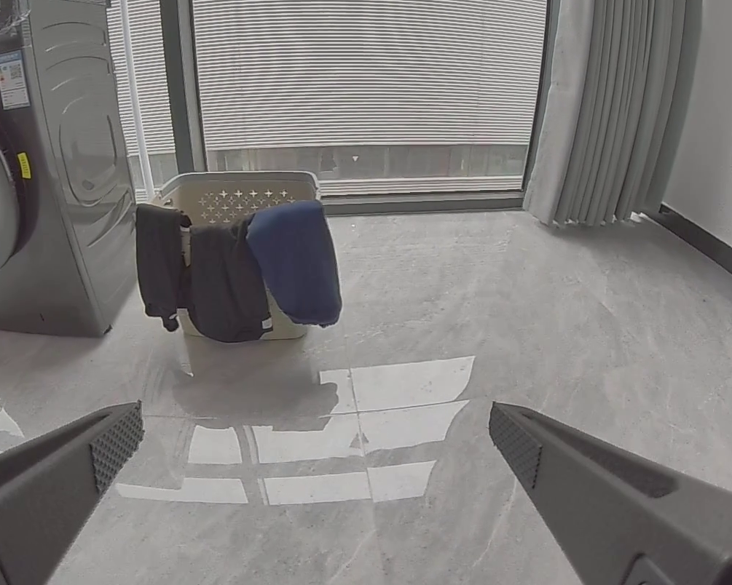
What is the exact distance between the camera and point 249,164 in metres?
1.389

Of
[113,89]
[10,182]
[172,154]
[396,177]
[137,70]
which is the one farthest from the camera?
[396,177]

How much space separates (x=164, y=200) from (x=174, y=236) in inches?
7.08

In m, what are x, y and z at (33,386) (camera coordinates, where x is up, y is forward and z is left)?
(-0.259, 0.680, 0.749)

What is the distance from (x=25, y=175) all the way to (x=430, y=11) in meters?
1.404

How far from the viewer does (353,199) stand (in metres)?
1.513

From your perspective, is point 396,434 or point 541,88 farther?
point 541,88

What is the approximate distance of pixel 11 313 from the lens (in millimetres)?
740

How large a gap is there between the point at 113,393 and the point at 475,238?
1.253 metres

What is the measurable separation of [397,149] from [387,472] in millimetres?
1215

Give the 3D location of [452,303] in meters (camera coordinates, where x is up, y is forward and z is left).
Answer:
(-0.035, 1.080, -0.244)

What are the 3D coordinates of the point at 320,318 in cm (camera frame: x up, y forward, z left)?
(-5.3, 76.6, 8.9)

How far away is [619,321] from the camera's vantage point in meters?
1.033

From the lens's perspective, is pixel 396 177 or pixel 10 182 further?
pixel 396 177

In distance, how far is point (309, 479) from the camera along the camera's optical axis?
0.646 meters

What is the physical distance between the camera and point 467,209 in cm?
161.1

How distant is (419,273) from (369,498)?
721 mm

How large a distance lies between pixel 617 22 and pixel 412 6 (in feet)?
2.490

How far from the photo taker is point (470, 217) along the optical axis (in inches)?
61.14

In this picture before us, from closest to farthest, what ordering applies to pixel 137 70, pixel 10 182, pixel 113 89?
pixel 10 182 → pixel 113 89 → pixel 137 70

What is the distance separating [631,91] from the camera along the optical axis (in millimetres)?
1179

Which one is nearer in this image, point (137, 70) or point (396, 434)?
point (396, 434)

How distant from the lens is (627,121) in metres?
1.259
